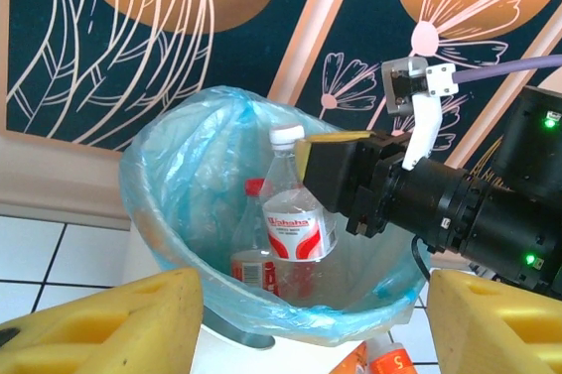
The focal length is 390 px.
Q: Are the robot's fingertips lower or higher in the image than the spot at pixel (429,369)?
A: Higher
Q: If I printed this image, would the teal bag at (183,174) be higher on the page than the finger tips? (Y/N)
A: Y
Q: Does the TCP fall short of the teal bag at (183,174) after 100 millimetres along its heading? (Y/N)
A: Y
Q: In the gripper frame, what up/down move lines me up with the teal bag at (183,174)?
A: Down 118 millimetres
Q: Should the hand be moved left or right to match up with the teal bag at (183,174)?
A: Left
